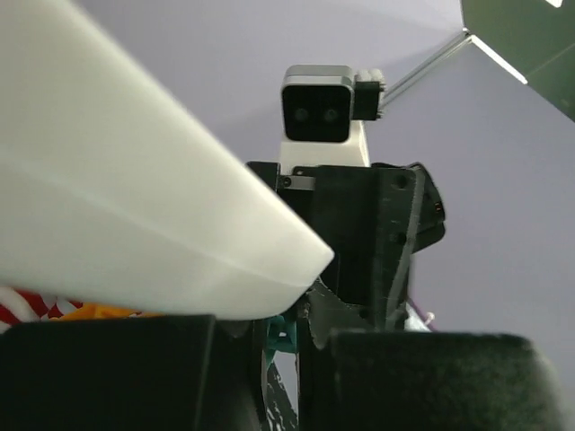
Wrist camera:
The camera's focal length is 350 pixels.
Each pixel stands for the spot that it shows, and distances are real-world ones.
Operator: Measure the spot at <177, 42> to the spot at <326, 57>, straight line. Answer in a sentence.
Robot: That's roughly 36.7 cm.
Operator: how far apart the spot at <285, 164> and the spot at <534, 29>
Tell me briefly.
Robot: About 251.0 cm.
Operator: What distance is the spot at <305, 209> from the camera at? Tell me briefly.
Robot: About 20.9 cm from the camera.
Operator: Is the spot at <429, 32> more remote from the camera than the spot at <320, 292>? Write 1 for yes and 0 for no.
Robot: 1
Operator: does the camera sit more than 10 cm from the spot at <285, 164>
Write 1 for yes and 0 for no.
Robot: 1
